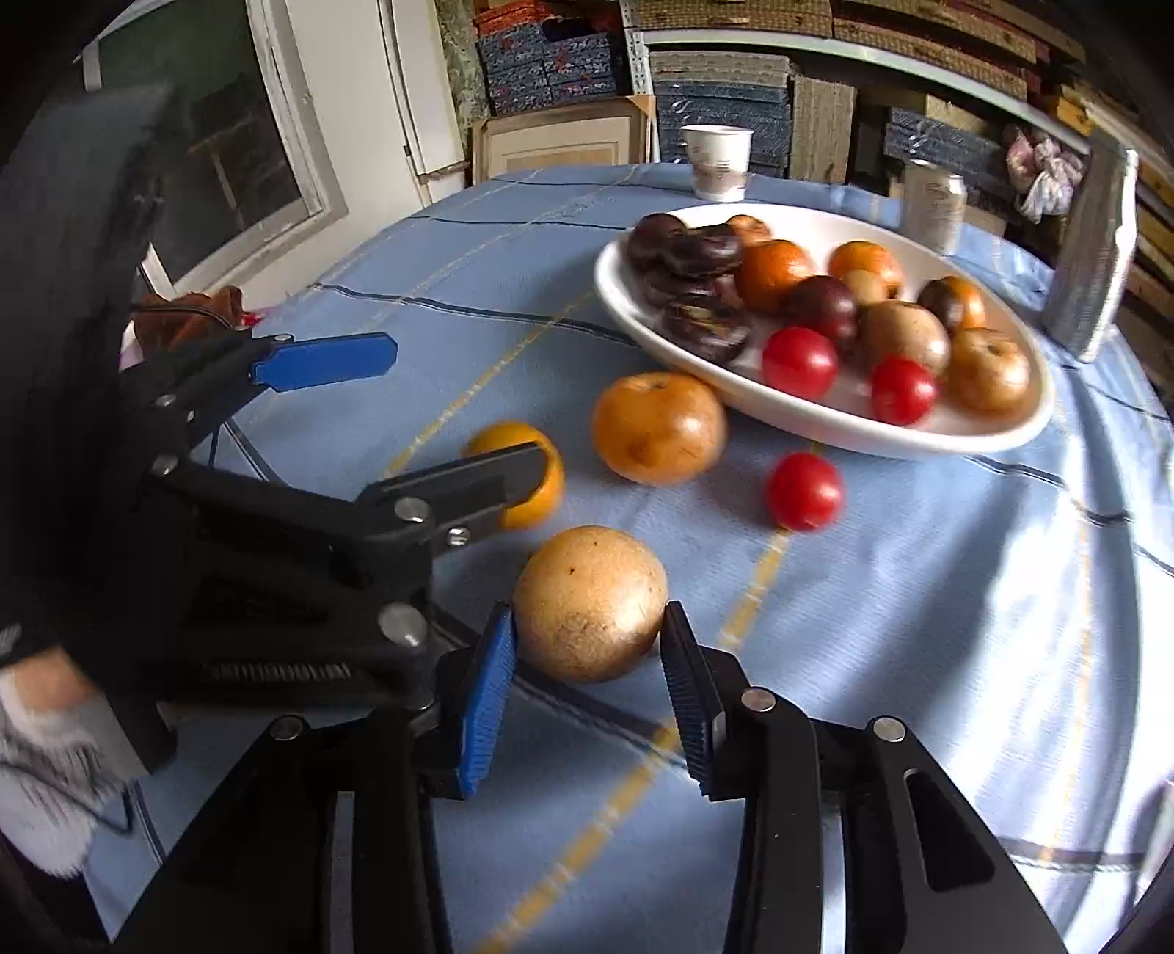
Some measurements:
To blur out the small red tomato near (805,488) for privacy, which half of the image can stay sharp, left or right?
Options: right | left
left
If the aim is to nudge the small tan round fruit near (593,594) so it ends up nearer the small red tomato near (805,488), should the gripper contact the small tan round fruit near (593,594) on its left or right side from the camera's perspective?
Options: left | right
left
